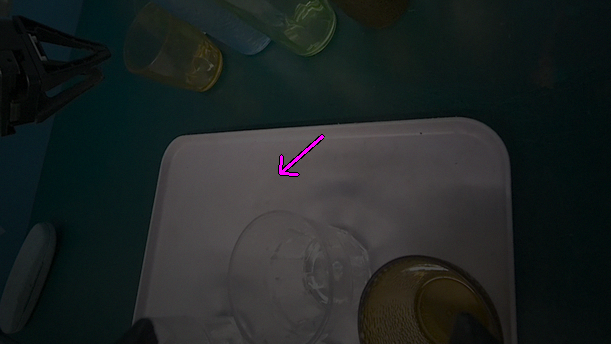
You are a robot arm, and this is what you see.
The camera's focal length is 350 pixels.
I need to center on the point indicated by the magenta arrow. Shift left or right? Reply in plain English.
Hmm, left.
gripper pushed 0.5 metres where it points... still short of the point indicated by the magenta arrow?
No
